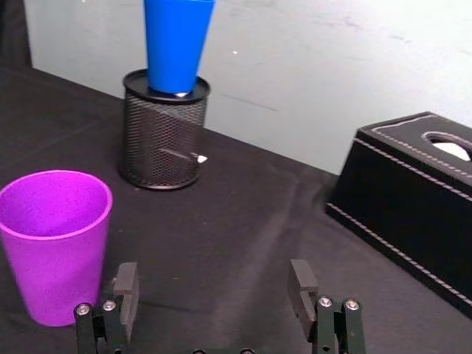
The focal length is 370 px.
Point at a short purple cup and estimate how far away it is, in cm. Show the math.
Location: (54, 243)
Edges: (10, 264), (108, 227)
Apparent size = √((108 - 10)² + (264 - 227)²) = 105 px
Real size ≈ 5.4 cm
Depth = focal length · real size / apparent size = 370 · 5.4 / 105 = 19.0 cm
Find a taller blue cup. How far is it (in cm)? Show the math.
Location: (179, 40)
Edges: (144, 38), (203, 46)
Apparent size = √((203 - 144)² + (46 - 38)²) = 60 px
Real size ≈ 5.2 cm
Depth = focal length · real size / apparent size = 370 · 5.2 / 60 = 32.1 cm
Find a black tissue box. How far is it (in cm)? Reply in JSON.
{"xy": [422, 201], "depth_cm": 29.0}
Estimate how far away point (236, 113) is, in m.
0.788
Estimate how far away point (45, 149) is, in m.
0.411
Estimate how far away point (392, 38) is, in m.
0.583
